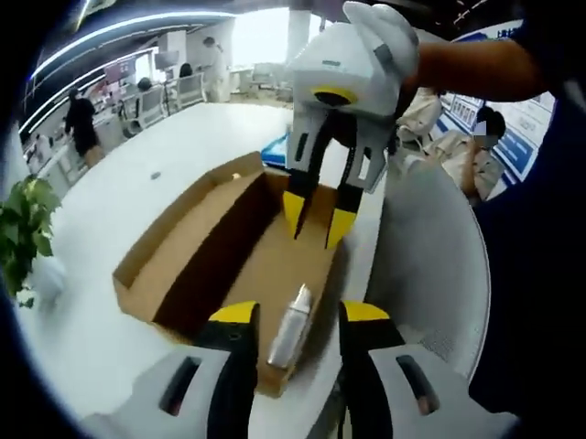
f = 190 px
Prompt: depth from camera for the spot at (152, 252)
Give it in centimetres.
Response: approximately 26.6 centimeters

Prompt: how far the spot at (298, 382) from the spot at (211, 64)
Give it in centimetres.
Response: approximately 405.3 centimeters

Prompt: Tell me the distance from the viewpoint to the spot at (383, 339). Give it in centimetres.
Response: approximately 6.2 centimeters

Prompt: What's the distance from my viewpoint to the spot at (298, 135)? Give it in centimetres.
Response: approximately 15.7 centimeters

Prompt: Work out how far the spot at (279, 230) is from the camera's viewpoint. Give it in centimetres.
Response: approximately 34.6 centimeters

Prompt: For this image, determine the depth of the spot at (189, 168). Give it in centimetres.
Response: approximately 47.1 centimeters

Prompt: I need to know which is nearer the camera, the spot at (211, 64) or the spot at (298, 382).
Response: the spot at (298, 382)

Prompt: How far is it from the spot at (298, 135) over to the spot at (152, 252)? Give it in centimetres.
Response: approximately 31.4 centimeters

